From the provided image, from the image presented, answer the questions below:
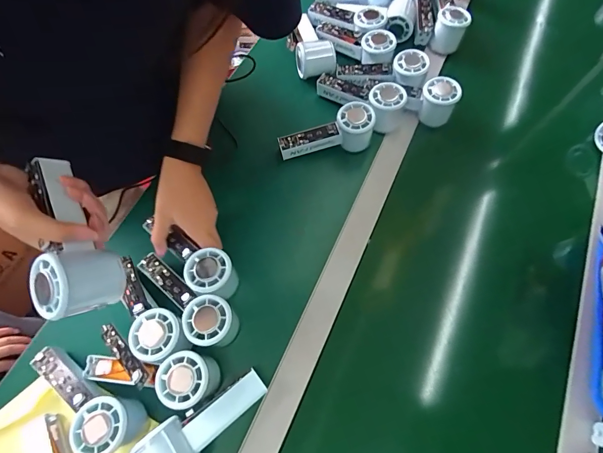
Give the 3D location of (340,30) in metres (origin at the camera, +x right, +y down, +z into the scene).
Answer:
(0.070, -0.351, 0.622)

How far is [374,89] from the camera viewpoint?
0.549 metres

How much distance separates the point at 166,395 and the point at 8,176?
268mm

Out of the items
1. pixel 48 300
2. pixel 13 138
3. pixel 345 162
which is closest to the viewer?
pixel 48 300

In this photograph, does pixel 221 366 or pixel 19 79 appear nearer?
pixel 19 79

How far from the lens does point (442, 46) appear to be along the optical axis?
64.1 centimetres

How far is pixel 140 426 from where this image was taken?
400 millimetres

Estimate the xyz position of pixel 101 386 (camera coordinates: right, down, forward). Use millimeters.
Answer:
(-238, 189, 412)

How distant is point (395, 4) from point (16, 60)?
1.973ft

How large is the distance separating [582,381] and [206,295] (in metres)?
0.484

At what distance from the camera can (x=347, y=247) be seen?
505 millimetres

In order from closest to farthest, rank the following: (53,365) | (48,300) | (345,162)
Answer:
(48,300), (53,365), (345,162)

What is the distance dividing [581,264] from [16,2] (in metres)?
0.772

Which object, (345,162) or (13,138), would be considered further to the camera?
(345,162)

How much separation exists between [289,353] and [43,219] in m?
0.301

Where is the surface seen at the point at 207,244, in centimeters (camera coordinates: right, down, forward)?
(-12.4, 2.4, 46.0)

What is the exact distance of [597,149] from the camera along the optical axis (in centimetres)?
58.4

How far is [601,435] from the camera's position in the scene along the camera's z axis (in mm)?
407

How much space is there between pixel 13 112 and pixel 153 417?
0.363 meters

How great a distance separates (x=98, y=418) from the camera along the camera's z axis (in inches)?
14.11

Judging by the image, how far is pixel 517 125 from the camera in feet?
5.722

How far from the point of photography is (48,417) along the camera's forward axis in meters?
0.400

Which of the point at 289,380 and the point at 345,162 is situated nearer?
the point at 289,380
